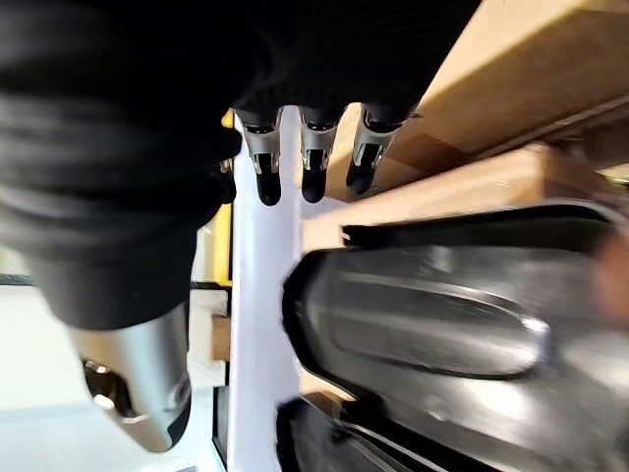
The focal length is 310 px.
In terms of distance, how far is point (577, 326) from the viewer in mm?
145

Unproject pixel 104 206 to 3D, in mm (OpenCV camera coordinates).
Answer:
(-31, -7, 50)

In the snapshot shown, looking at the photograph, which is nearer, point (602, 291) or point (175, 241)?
point (175, 241)

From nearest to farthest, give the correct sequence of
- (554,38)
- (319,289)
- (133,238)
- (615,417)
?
(133,238), (615,417), (554,38), (319,289)

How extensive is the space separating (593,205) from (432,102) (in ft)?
0.424

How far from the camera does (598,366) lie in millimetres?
135

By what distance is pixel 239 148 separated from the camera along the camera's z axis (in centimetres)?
6.8

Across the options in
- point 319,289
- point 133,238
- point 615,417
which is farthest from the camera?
point 319,289

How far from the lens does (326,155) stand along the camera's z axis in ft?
0.521

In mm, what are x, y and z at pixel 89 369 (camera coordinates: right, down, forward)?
(-46, 26, 68)

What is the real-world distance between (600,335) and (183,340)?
173 mm

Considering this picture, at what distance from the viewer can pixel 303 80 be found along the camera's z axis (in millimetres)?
71

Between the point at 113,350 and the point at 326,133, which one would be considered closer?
the point at 113,350

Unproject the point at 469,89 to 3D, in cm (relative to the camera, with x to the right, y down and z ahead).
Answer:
(11.8, -11.2, 21.8)

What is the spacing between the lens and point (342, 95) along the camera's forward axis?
79 mm

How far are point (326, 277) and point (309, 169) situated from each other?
0.158 m

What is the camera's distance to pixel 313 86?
2.91 inches

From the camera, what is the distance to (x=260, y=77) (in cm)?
6.3

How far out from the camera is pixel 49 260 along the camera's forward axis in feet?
0.168

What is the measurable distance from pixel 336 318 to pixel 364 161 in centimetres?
17.4

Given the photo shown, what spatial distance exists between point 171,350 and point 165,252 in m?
0.027

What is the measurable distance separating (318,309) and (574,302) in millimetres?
199

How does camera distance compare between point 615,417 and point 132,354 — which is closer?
point 132,354
